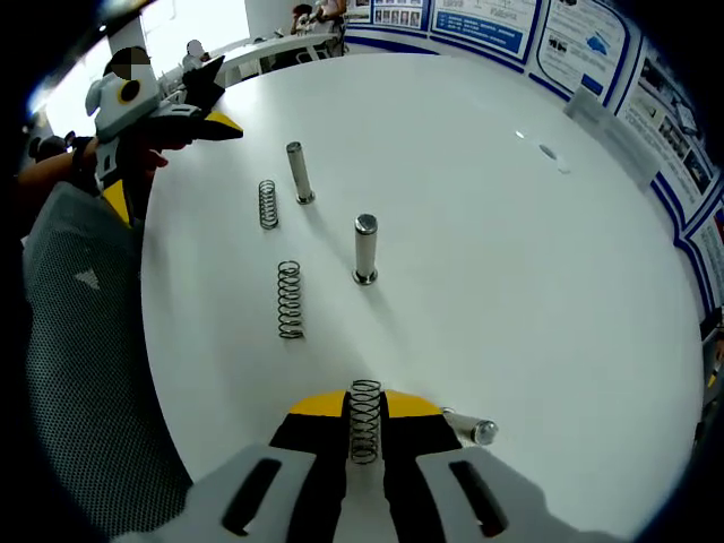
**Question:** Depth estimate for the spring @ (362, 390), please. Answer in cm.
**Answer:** The spring @ (362, 390) sits about 13.4cm away.

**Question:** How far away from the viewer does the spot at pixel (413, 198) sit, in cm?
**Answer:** 20.2cm from the camera.

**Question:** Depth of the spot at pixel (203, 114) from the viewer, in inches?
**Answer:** I'd say 6.0in.

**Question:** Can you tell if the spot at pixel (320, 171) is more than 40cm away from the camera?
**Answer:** no

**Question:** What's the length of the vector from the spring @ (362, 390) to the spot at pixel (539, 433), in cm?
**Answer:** Roughly 14.0cm in a straight line.

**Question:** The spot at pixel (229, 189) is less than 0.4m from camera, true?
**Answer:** yes

